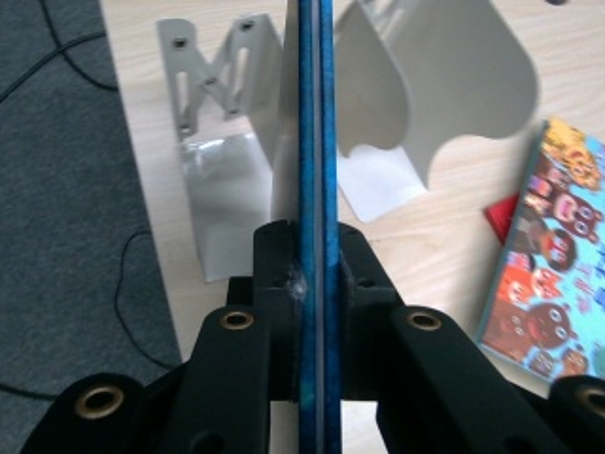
Along the viewing direction, how far away is pixel (261, 333), in m? No need to be exact.
Answer: I'd say 0.07m.
For pixel (365, 292) and pixel (241, 53), which is farther from the camera?
Answer: That's pixel (241, 53).
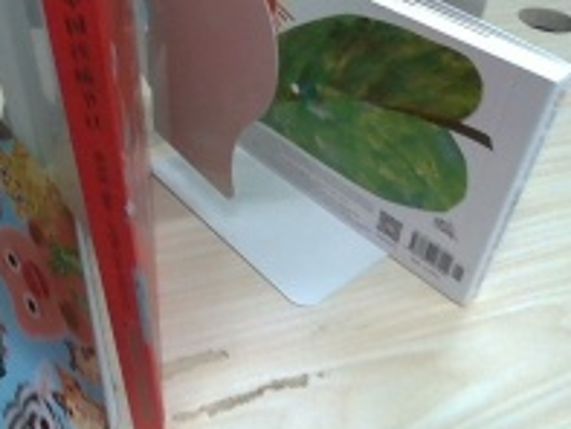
Along the viewing direction, how far away is pixel (488, 352), in m? No need to be exact.
Answer: I'd say 0.30m.
For pixel (140, 381) and pixel (230, 117), which is farther from the camera?
Answer: That's pixel (230, 117).
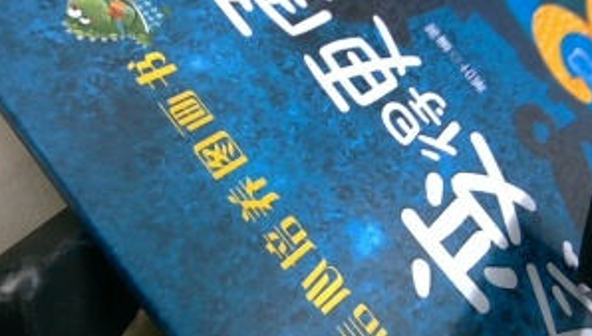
Along the viewing direction, how far away is pixel (136, 74), in m? No need to be exact.
Answer: I'd say 0.08m.
For pixel (90, 299) and pixel (12, 207), which is farther from the camera?
Answer: That's pixel (12, 207).
